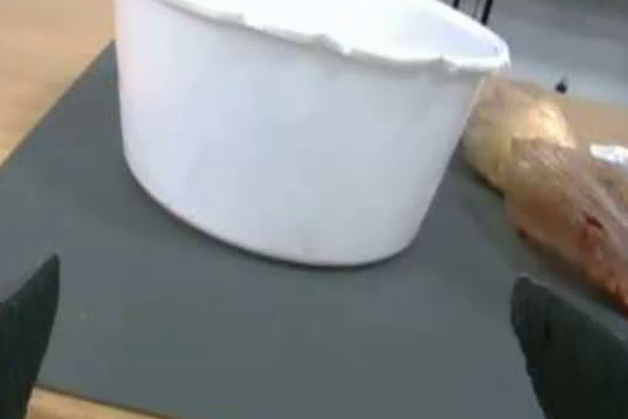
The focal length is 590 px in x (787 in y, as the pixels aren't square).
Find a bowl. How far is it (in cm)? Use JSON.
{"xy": [298, 122], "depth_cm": 27.0}
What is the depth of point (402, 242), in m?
0.339
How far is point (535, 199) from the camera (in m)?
0.390
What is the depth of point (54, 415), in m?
0.216
